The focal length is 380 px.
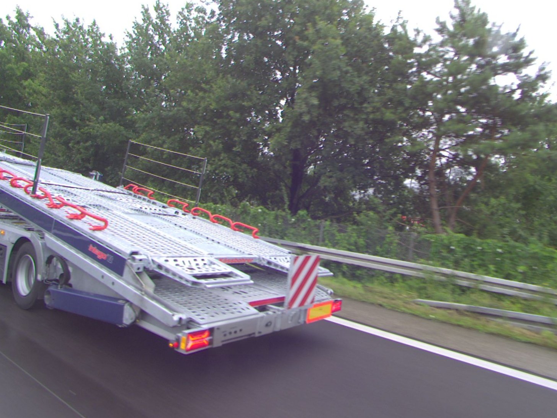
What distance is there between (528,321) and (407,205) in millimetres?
9841

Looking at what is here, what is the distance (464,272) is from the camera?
8250 millimetres

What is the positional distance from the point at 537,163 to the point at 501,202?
533 centimetres

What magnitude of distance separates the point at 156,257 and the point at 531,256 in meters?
8.34

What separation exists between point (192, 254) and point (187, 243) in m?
0.45

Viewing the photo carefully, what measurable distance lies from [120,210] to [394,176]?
1127cm

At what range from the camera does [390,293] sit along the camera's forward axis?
313 inches

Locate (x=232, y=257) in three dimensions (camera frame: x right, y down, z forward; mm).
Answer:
(-465, 487, 3977)

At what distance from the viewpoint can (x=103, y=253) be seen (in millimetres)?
3720

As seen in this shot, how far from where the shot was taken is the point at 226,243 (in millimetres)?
4775

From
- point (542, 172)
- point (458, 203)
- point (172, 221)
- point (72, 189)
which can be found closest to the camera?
point (172, 221)

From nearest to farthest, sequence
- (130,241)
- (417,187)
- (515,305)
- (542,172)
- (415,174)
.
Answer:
(130,241) → (515,305) → (542,172) → (415,174) → (417,187)

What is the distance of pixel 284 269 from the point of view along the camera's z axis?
13.1 ft

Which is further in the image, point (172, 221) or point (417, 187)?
point (417, 187)

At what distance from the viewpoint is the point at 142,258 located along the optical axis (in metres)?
3.35

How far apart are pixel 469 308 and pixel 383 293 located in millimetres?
1725

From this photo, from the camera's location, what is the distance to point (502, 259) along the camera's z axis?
27.7 feet

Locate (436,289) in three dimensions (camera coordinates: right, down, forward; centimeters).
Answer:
(361, 176, 828)

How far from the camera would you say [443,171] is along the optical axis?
12586 mm

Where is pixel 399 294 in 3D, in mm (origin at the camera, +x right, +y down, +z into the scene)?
(2650, 1779, 7996)

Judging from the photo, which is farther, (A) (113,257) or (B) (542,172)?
(B) (542,172)

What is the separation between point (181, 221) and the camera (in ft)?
18.9
